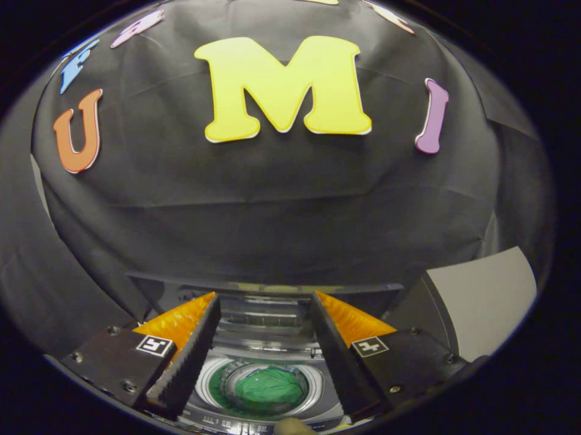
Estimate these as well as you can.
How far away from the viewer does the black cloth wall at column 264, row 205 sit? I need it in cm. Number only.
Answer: 48.2
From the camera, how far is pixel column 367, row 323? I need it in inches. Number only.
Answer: 3.7
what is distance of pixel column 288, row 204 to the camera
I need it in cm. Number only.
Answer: 48.8
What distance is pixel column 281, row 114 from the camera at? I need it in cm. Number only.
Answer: 35.5
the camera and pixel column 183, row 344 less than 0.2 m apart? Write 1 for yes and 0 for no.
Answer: 1
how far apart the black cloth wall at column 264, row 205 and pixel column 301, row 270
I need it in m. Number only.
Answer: 0.296
